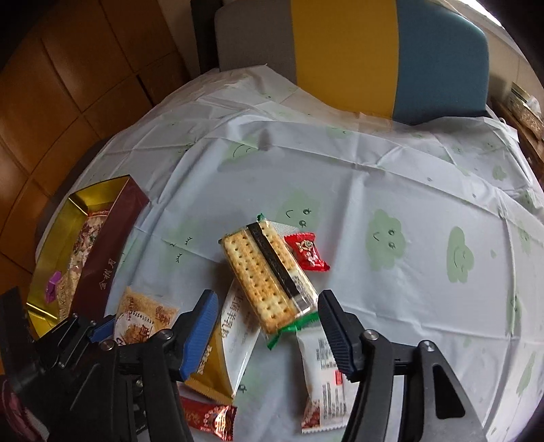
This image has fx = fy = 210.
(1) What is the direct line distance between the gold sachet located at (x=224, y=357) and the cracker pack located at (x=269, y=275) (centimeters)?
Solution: about 7.5 centimeters
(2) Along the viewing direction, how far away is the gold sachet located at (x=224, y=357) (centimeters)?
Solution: about 14.3 centimeters
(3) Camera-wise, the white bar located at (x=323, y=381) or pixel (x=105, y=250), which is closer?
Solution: the white bar located at (x=323, y=381)
